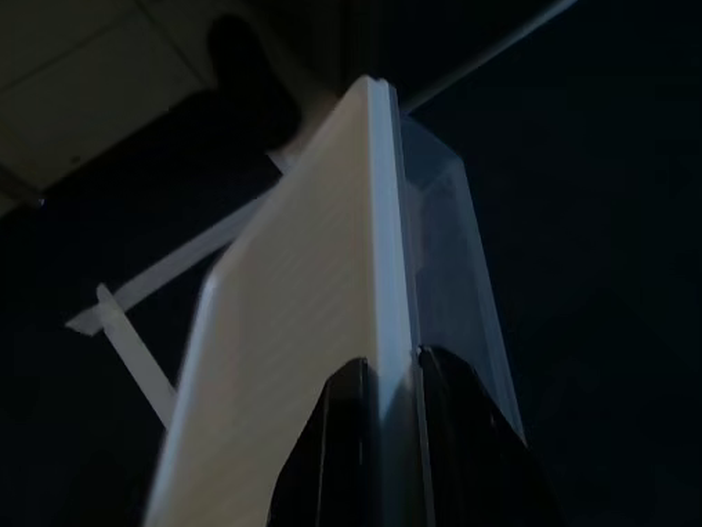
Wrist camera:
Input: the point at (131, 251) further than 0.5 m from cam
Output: Yep
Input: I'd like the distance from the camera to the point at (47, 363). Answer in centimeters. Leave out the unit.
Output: 69.2
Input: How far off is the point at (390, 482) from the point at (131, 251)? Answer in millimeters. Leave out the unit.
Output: 710
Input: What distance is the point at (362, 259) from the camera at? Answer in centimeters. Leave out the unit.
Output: 15.3
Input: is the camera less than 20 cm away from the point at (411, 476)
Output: Yep
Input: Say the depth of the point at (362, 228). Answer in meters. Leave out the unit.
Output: 0.163
